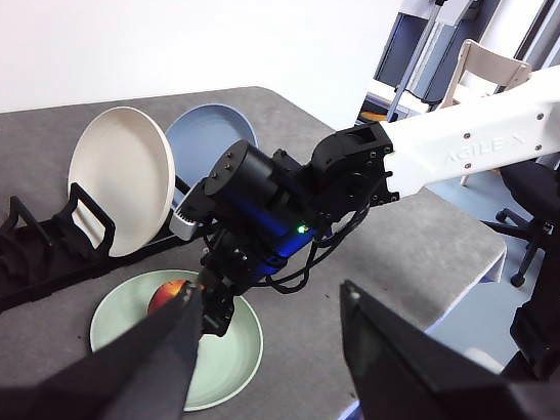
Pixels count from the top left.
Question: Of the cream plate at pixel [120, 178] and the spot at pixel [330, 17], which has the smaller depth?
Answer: The cream plate at pixel [120, 178] is nearer the lens.

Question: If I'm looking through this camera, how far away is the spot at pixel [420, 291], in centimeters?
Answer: It's roughly 76.2 centimeters from the lens.

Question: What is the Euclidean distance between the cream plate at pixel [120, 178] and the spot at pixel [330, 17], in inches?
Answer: It's about 36.5 inches.

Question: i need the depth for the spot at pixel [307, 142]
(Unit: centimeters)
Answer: Roughly 109.0 centimeters.

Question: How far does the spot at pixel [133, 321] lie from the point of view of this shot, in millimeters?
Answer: 570 millimeters or so.

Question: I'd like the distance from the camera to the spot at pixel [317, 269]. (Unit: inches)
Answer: It's roughly 29.1 inches from the lens.

